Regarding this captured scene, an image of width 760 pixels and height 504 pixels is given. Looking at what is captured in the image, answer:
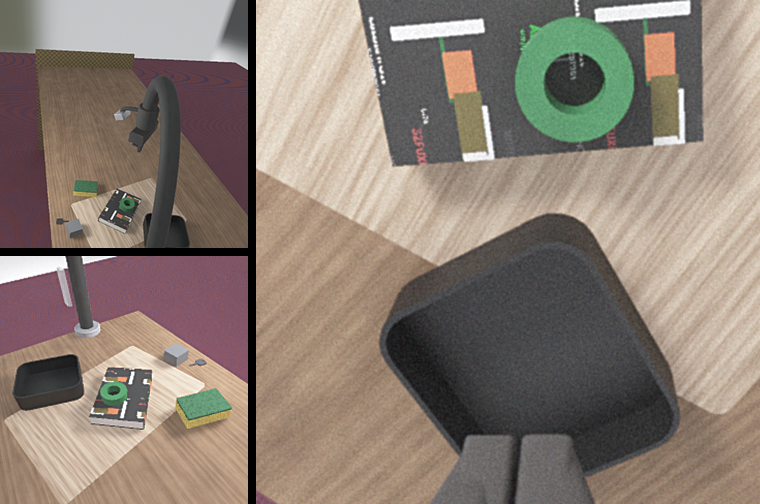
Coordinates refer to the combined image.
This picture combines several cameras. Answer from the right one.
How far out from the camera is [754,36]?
404 mm

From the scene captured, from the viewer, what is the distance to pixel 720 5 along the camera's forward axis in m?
0.400

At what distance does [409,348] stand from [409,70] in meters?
0.182

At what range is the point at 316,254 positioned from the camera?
0.487m

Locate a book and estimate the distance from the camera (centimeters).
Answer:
(484,23), 39.1 centimeters

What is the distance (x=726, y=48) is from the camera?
409 millimetres

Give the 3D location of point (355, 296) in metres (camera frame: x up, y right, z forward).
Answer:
(-0.029, -0.100, 0.497)

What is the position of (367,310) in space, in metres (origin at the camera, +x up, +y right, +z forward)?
(-0.039, -0.092, 0.501)

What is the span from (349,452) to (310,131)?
0.240 metres

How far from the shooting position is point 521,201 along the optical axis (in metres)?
0.458

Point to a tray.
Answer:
[533,347]

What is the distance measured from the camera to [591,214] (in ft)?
1.502

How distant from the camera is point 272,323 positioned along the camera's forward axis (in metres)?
0.511

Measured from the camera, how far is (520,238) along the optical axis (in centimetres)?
44.3
